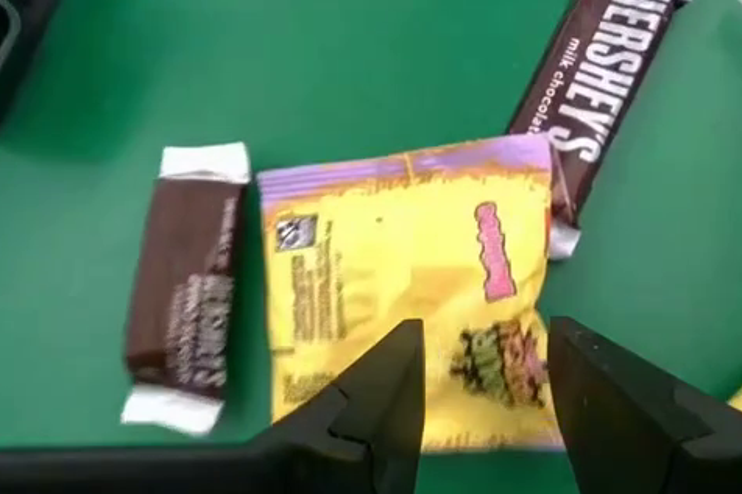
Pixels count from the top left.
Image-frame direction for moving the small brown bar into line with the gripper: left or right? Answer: Right.
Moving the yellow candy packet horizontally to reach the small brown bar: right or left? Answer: Left.
